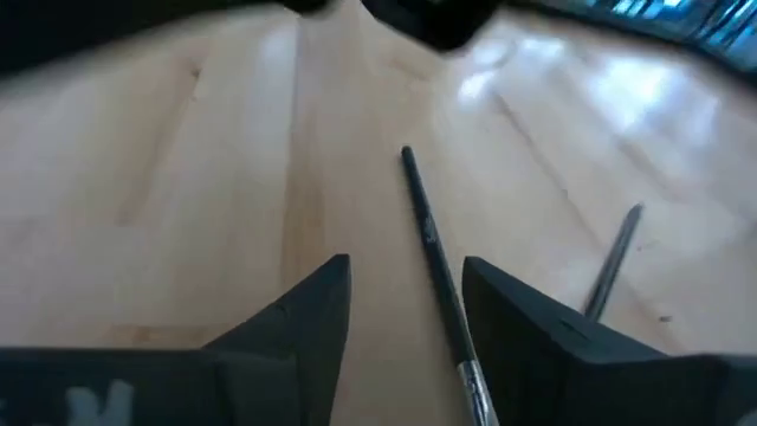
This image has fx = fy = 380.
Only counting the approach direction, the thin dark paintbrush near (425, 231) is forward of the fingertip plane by 3.7 cm.
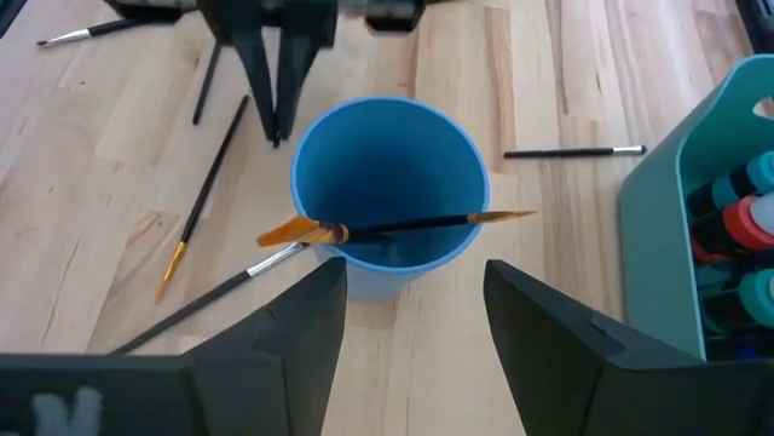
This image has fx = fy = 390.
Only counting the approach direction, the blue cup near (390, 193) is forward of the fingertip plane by 13.2 cm.
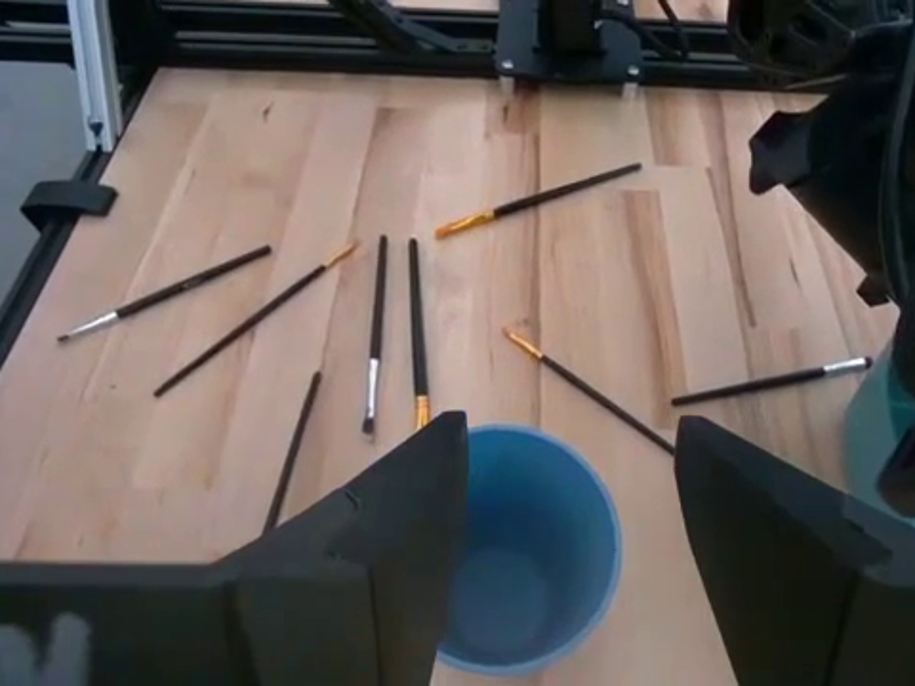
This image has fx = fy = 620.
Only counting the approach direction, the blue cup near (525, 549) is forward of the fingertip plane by 17.0 cm.
